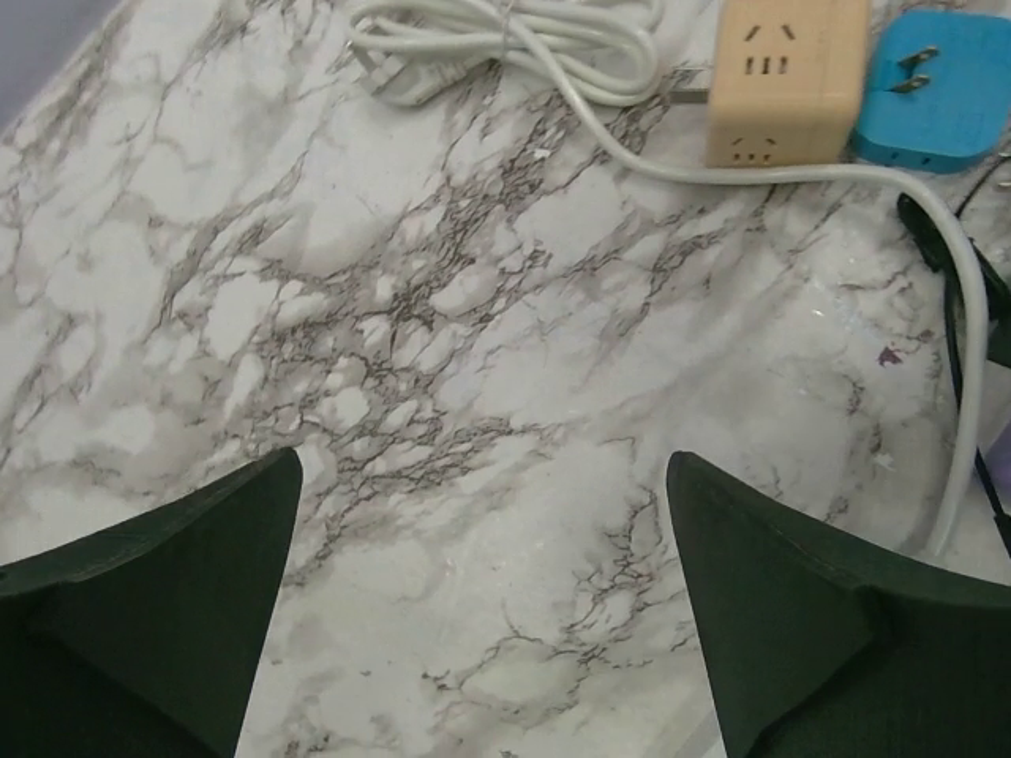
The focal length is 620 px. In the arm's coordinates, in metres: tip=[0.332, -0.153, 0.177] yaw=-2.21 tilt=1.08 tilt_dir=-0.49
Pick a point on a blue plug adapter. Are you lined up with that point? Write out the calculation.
Blue plug adapter: at (939, 79)
Spot straight below the gripper: (585, 483)
Error right in the image ≈ 0.163 m
Error up in the image ≈ 0.170 m
Image right, in the arm's axes = (cos(yaw), sin(yaw)) = (cos(-2.21), sin(-2.21)) = (-0.597, -0.803)
Image up, in the arm's axes = (-sin(yaw), cos(yaw)) = (0.803, -0.597)
Move = error right * image right + error up * image up = 0.163 * (-0.597, -0.803) + 0.170 * (0.803, -0.597) = (0.039, -0.232) m
Goal = tip + move = (0.332, -0.153) + (0.039, -0.232) = (0.371, -0.385) m
Length of the move = sqrt(0.039^2 + (-0.232)^2) = 0.235 m
Lined up (within 0.02 m)? 0.235 >= 0.02, so no
